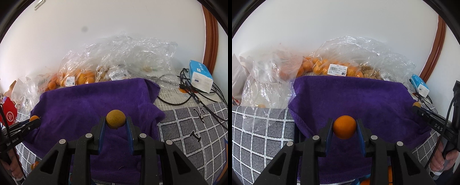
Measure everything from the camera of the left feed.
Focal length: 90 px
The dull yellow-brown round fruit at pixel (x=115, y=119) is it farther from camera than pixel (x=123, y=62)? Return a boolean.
False
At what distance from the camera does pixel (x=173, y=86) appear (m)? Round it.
0.22 m.
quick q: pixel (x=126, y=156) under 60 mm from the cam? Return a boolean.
False
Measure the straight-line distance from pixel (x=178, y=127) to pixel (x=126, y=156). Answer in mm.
114 mm.
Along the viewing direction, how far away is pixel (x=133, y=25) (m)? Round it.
0.23 m.
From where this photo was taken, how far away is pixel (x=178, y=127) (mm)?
134 mm.
